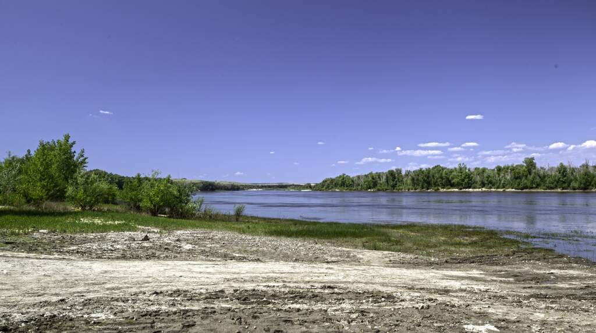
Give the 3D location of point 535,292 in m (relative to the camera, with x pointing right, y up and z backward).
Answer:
(7.17, -3.80, -11.47)

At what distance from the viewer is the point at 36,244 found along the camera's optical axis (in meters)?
16.5

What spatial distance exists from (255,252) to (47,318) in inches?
484

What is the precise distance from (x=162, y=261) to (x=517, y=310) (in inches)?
474

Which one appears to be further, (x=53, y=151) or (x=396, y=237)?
(x=53, y=151)

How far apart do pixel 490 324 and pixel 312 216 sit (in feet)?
164

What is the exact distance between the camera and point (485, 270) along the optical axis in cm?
1595

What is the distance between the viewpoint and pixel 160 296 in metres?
9.36

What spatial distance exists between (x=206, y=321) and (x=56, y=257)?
963 cm

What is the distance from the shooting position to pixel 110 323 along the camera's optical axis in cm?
739

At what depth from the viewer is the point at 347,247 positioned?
23844 millimetres

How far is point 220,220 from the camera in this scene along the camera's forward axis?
142 ft

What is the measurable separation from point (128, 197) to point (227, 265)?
121 feet

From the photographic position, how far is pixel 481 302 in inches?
385

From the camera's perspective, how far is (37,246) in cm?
1606

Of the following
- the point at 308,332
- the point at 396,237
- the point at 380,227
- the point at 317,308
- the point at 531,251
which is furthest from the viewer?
the point at 380,227

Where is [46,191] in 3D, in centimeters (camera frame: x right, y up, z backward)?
(-2851, -281, -4316)

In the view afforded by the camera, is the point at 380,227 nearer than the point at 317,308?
No

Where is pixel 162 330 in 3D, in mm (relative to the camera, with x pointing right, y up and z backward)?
(-2541, -3076, -7137)

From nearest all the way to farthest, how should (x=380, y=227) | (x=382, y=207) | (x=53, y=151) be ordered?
(x=380, y=227)
(x=53, y=151)
(x=382, y=207)

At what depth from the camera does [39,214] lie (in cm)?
3125

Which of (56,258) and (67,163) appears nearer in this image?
(56,258)

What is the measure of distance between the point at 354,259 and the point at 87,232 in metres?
15.2
